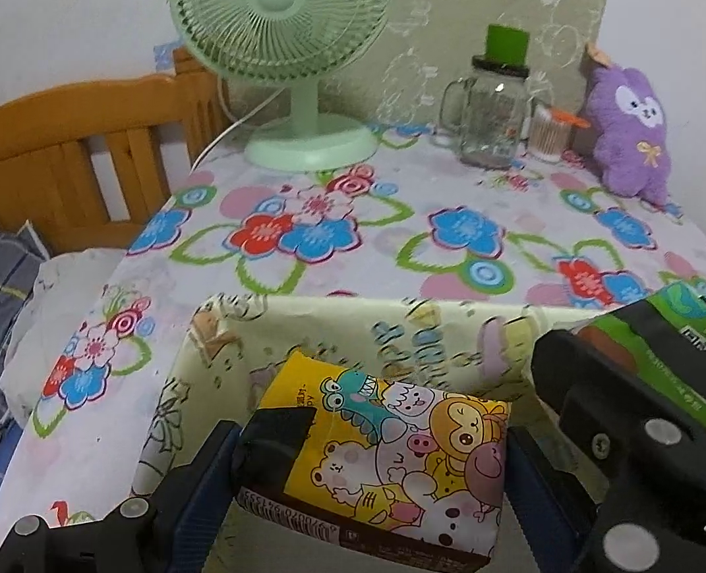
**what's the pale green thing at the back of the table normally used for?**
blowing air to cool people

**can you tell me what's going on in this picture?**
a black gripper is holding a yellow pack with cartoon animals over an open pale-yellow bin on a table with a flowered cloth, with a fan, a glass jar and a purple plush toy behind it.

**How much distance separates the camera from the open pale-yellow fabric bin located at (339, 321), in cm? Answer in a sentence.**
The scene depth at the open pale-yellow fabric bin located at (339, 321) is 15.9 cm.

**The surface at (618, 121) is how far from the camera, in cm? Answer in a sentence.**
Along the camera's viewing axis, the surface at (618, 121) is 44.7 cm out.

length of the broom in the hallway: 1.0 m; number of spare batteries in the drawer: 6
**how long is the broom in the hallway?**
1.0 m

